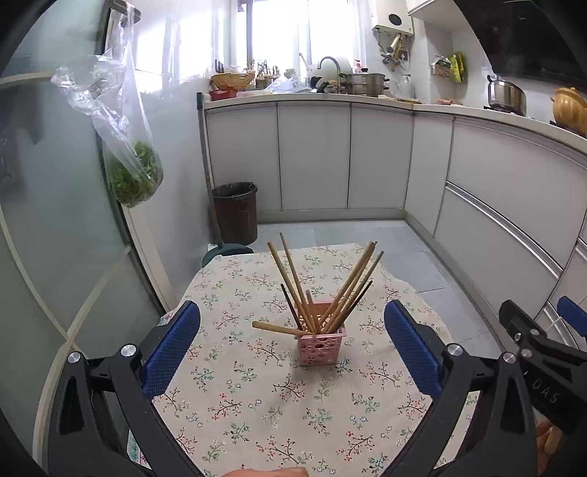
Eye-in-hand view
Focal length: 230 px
Q1. How far is pixel (442, 176) from me, looking through this camera? Reply in plain English.
A1. Depth: 36.3 inches.

Q2. Report the depth difference of pixel (336, 186) with respect to pixel (313, 401). Reply in plain English.
A2. About 39.9 inches.

Q3. Give the depth of pixel (232, 76) relative to the camera. Reply in plain English.
A3. I'd estimate 39.6 inches.

Q4. From this vantage point, how far off is pixel (206, 248)? Reply in plain English.
A4. About 44.8 inches.

Q5. Range to pixel (164, 293)? Reply in plain English.
A5. About 20.3 inches.

Q6. What's the camera depth reading for pixel (192, 68)? Reply in plain English.
A6. It's about 31.8 inches away.

Q7. How far is it from pixel (164, 293) over to pixel (232, 76)? Reply in plain English.
A7. 46.3 inches

